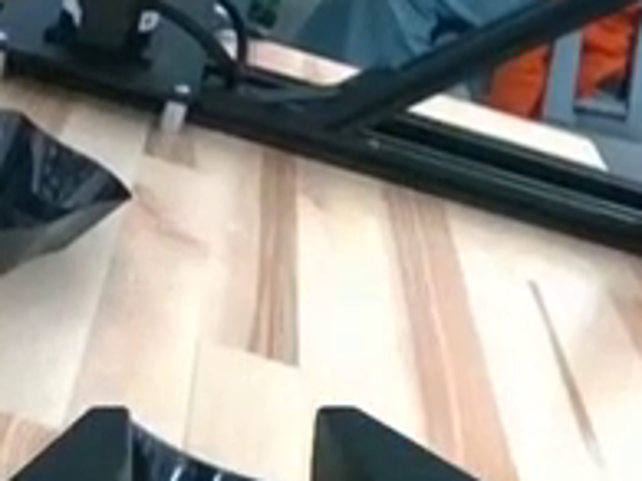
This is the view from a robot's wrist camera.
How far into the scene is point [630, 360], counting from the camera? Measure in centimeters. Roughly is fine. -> 54 centimeters.
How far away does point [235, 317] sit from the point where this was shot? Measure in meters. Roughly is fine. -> 0.45 meters.
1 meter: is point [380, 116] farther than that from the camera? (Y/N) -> N.
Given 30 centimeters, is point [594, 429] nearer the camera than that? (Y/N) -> N.
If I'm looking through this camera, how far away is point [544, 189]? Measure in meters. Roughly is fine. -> 0.64 meters.
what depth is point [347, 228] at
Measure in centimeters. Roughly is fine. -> 55 centimeters.
